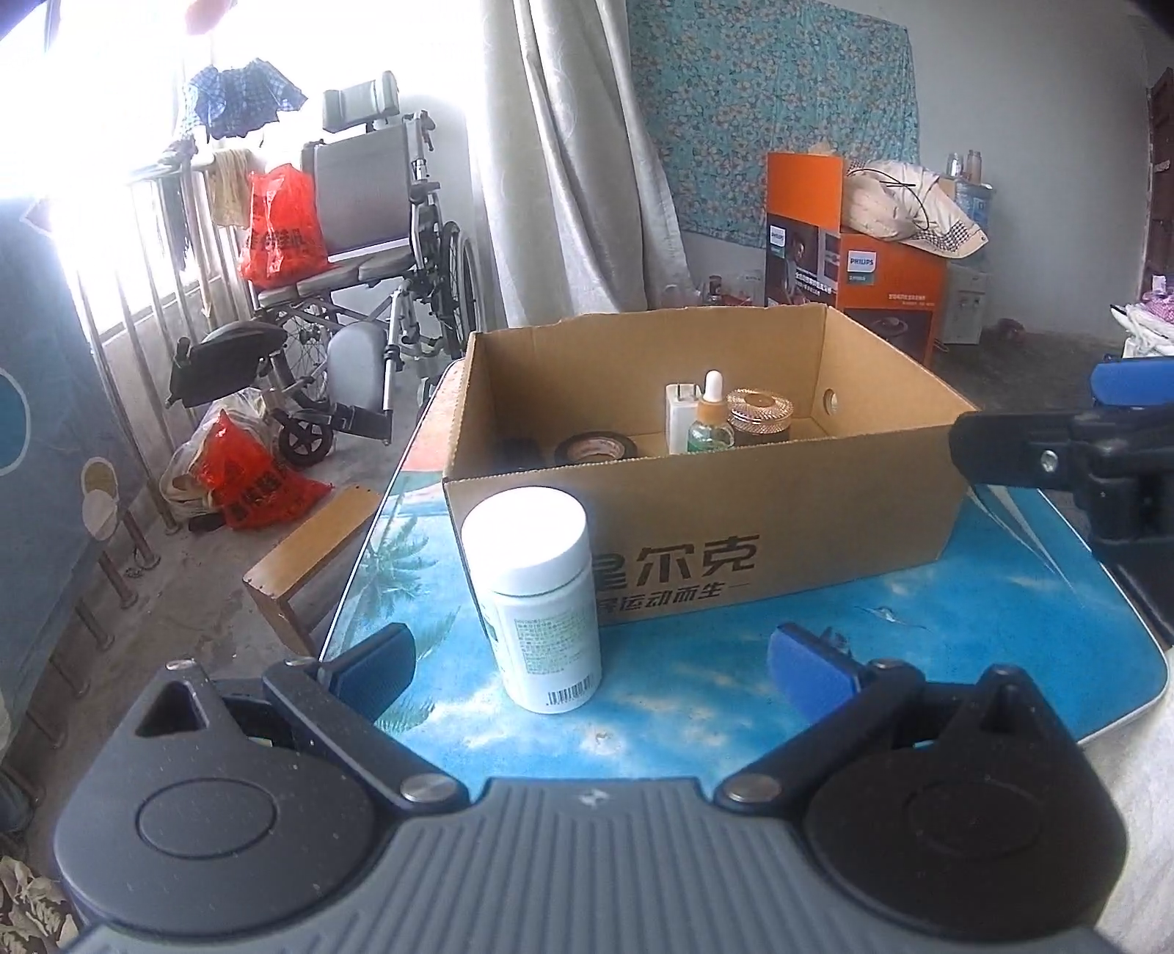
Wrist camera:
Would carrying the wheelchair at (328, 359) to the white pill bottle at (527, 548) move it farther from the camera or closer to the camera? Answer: Closer.
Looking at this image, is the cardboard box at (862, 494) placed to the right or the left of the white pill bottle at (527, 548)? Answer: Right.
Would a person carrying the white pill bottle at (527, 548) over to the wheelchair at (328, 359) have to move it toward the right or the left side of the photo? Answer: Left.
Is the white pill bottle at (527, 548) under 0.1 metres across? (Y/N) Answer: Y.
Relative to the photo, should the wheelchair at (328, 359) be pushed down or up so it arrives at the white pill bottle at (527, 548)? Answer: Down.
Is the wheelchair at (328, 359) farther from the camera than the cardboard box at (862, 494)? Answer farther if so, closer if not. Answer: Farther.
